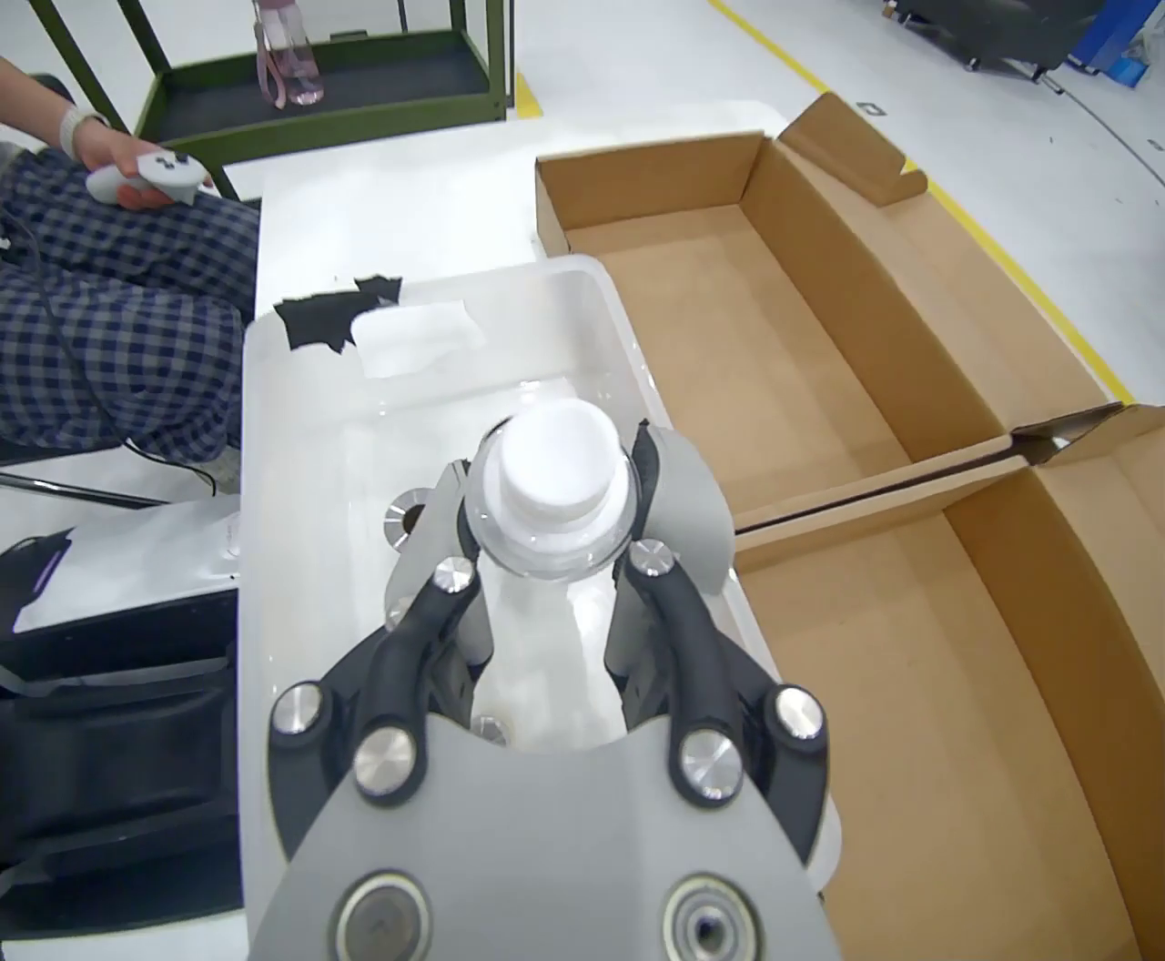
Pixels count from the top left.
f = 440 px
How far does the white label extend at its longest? 71 mm
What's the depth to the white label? 263 mm
